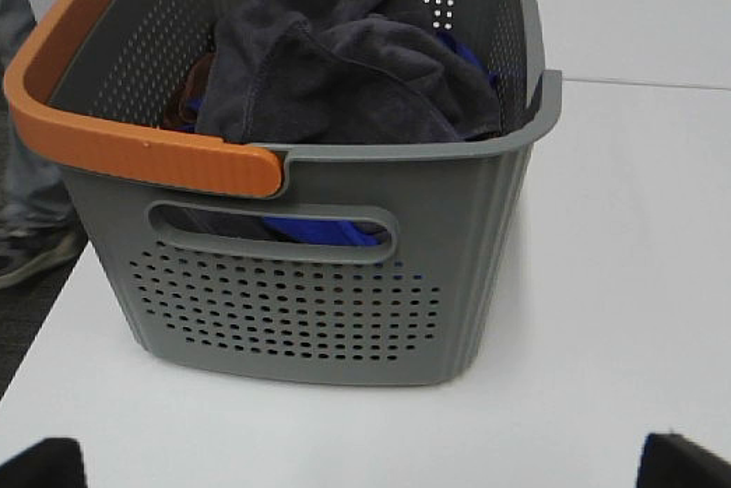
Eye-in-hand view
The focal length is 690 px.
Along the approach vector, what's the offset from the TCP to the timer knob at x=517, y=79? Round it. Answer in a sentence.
No timer knob in view, so I can't say.
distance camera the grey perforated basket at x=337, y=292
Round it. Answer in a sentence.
Measured from the camera, the grey perforated basket at x=337, y=292 is 36 cm away.
